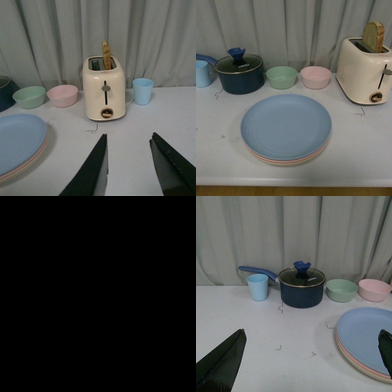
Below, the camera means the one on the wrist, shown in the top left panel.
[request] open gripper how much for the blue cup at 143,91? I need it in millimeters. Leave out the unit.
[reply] 67
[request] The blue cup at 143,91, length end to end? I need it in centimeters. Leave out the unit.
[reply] 10.7
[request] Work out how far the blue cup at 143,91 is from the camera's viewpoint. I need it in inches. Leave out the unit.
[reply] 22.7
